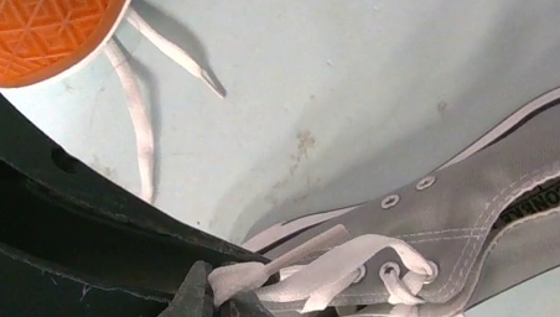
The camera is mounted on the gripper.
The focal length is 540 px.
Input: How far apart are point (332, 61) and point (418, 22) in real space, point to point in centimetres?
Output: 4.4
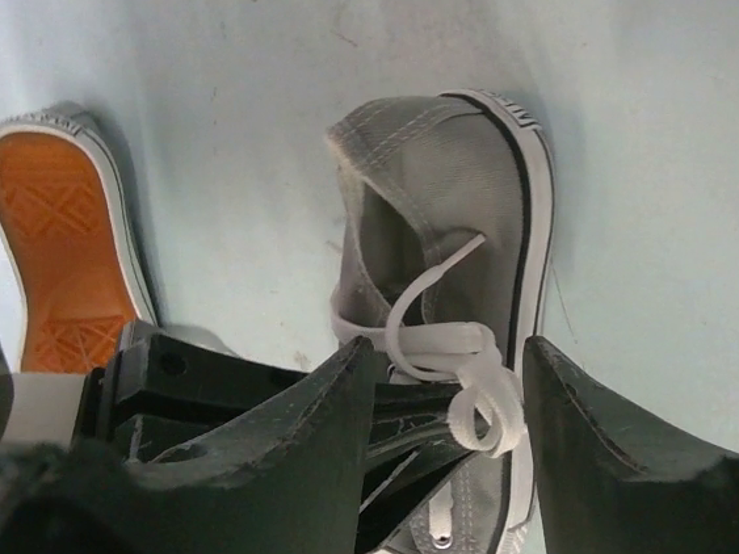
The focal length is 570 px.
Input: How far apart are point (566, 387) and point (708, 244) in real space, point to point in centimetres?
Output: 11.1
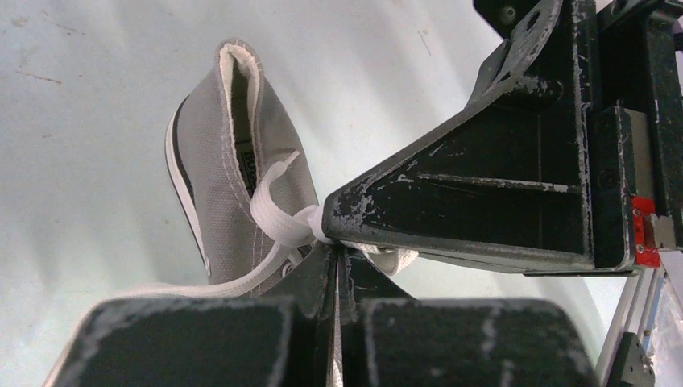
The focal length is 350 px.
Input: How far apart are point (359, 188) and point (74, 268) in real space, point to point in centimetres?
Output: 12.8
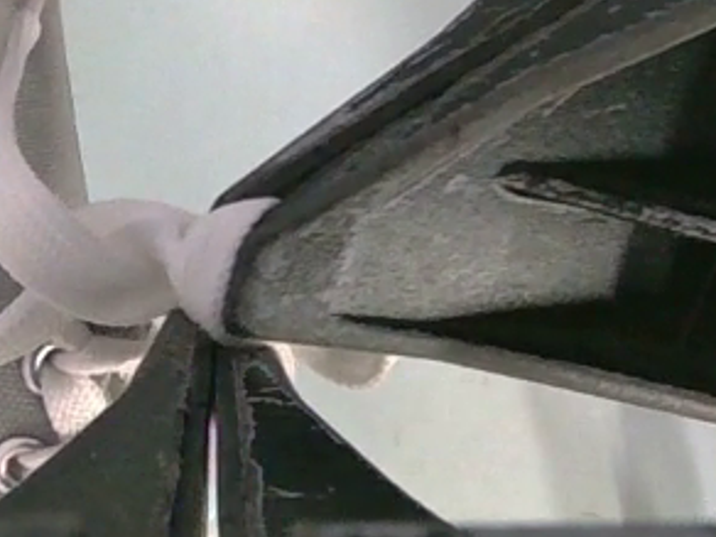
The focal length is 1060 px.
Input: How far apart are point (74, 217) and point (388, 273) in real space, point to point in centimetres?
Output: 3.9
